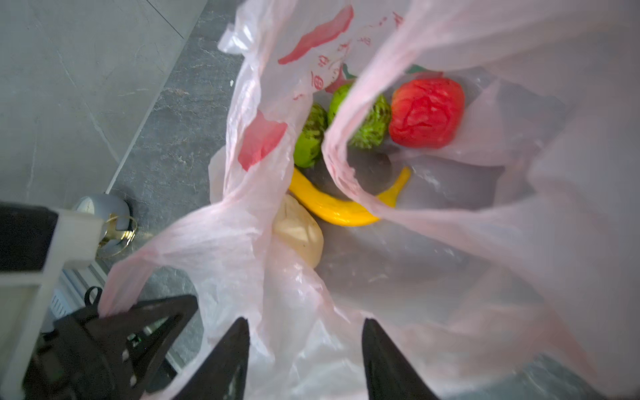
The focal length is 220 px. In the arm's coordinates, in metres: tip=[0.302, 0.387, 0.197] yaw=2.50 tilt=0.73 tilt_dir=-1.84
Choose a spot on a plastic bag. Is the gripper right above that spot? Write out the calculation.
Plastic bag: pixel (242, 243)
Spot straight below the gripper: (358, 279)
Error right in the picture ≈ -0.067 m
Error up in the picture ≈ 0.035 m
Picture right, in the arm's axes = (cos(yaw), sin(yaw)) = (cos(2.50), sin(2.50)) = (-0.801, 0.598)
Picture up, in the arm's axes = (-sin(yaw), cos(yaw)) = (-0.598, -0.801)
Move = error right × picture right + error up × picture up = -0.067 × (-0.801, 0.598) + 0.035 × (-0.598, -0.801) = (0.033, -0.068) m
New position = tip + move = (0.302, 0.387) + (0.033, -0.068) = (0.335, 0.319) m
Length of the move = √(0.033² + (-0.068)²) = 0.076 m
Lined up (within 0.02 m)? 0.076 ≥ 0.02, so no
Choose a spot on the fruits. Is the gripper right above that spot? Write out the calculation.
Fruits: pixel (426, 110)
Spot straight below the gripper: (358, 279)
Error right in the picture ≈ 0.076 m
Error up in the picture ≈ 0.153 m
Picture right, in the arm's axes = (cos(yaw), sin(yaw)) = (cos(2.50), sin(2.50)) = (-0.801, 0.598)
Picture up, in the arm's axes = (-sin(yaw), cos(yaw)) = (-0.598, -0.801)
Move = error right × picture right + error up × picture up = 0.076 × (-0.801, 0.598) + 0.153 × (-0.598, -0.801) = (-0.152, -0.077) m
New position = tip + move = (0.302, 0.387) + (-0.152, -0.077) = (0.150, 0.310) m
Length of the move = √((-0.152)² + (-0.077)²) = 0.170 m
Lined up (within 0.02 m)? 0.170 ≥ 0.02, so no
